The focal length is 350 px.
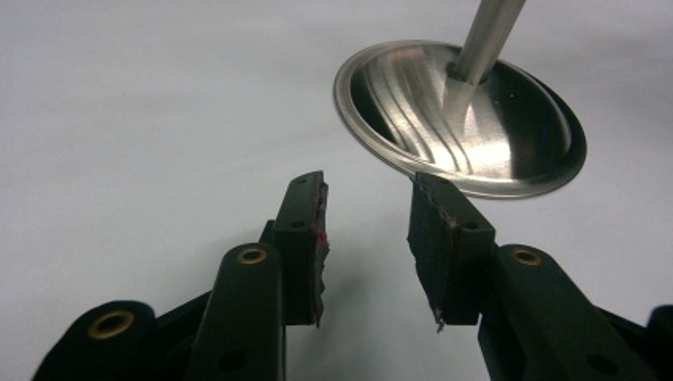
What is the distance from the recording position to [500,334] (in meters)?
0.063

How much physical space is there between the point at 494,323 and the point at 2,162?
0.190 m

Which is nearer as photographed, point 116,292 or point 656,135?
point 116,292

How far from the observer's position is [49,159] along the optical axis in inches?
5.77

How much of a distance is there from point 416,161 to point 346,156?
0.034m

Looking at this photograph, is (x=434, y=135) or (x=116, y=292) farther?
(x=434, y=135)

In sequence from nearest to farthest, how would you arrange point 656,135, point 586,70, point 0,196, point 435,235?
point 435,235 → point 0,196 → point 656,135 → point 586,70

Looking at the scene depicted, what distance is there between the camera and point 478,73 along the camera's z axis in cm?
17.6

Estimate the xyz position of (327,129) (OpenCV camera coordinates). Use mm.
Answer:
(-5, -32, 179)

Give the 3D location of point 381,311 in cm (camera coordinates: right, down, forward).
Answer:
(1.6, 4.2, 11.9)

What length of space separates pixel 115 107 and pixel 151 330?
0.158 metres

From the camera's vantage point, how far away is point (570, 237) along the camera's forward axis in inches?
5.92

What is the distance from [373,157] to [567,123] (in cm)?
11.9

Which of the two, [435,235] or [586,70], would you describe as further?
[586,70]

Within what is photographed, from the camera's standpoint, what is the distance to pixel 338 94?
194mm

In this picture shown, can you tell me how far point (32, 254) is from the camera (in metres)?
0.118

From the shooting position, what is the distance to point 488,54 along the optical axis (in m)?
0.169

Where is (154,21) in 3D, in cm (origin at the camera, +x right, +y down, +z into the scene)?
(-12.4, -11.6, 23.4)

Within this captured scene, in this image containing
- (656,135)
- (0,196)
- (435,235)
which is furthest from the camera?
(656,135)

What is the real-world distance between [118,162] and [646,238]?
23.7 centimetres

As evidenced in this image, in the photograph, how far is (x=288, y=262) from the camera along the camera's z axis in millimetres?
73

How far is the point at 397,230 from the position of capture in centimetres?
14.2
